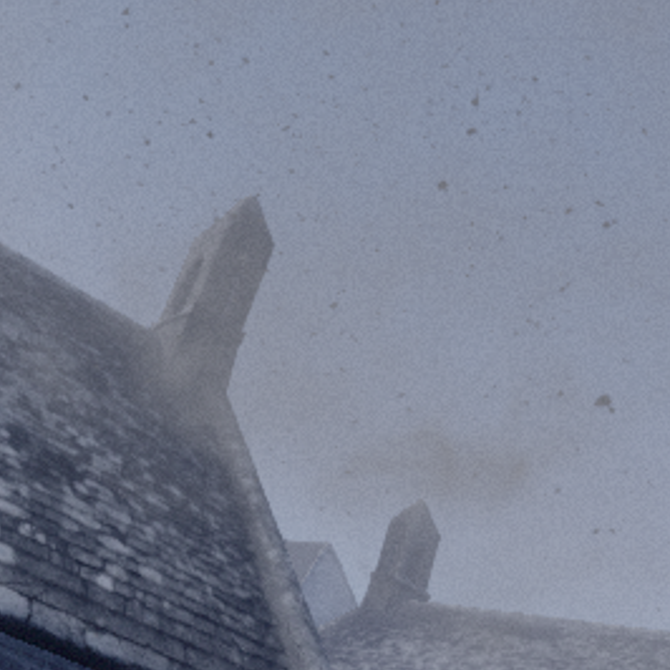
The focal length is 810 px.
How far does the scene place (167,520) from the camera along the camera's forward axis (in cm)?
1074

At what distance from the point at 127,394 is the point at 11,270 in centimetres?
339

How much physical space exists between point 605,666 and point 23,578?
19260 mm

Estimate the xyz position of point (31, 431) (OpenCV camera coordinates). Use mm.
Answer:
(-4053, 1306, 10079)

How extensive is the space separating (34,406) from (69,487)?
5.15ft

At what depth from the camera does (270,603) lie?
10833mm

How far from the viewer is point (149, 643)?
842cm

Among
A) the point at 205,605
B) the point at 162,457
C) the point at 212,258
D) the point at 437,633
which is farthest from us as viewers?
the point at 437,633

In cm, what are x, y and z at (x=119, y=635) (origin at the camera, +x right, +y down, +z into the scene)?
(-231, 324, 816)

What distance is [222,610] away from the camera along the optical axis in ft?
32.7

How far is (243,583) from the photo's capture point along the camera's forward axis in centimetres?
1083

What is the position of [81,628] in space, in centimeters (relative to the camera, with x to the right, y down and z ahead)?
(-262, 305, 781)

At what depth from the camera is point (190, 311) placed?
52.3 feet

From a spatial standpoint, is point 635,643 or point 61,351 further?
point 635,643

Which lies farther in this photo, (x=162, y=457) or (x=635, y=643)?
(x=635, y=643)

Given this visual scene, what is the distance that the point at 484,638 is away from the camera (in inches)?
1037

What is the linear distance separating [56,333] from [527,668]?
1721 cm

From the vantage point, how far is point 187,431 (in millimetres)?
13485

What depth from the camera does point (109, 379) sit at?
13.0 metres

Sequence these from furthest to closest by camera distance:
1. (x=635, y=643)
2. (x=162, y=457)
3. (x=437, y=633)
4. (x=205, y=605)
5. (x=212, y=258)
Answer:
(x=437, y=633) > (x=635, y=643) > (x=212, y=258) > (x=162, y=457) > (x=205, y=605)

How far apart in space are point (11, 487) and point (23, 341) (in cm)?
371

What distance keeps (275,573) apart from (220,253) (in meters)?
7.61
